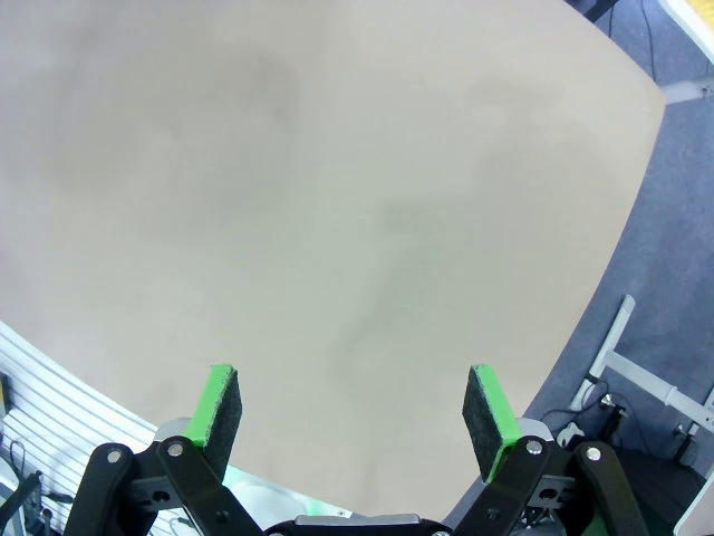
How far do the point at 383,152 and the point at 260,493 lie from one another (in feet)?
1.281

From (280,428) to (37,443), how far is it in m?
0.510

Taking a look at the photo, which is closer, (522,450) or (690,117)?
(522,450)

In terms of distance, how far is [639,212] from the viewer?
1.276 metres

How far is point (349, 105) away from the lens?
0.329 metres

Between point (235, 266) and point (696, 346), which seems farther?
point (696, 346)

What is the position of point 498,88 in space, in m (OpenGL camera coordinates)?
(0.131, 0.176, -0.337)

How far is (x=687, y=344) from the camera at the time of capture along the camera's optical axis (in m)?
1.402

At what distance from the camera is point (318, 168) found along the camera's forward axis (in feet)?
1.101

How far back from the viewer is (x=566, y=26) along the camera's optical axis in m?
0.330

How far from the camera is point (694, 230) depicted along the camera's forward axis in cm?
131.4

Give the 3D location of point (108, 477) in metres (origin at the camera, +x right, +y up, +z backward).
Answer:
(-0.059, -0.047, -0.074)

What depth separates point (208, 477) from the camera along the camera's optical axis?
7.9 cm

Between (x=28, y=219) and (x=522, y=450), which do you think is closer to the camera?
(x=522, y=450)

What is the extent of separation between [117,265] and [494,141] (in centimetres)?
36.9

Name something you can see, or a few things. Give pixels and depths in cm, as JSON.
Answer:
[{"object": "bare table", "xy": [336, 201], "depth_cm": 34.2}]

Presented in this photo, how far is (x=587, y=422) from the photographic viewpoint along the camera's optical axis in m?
1.385

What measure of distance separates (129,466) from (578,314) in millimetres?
416
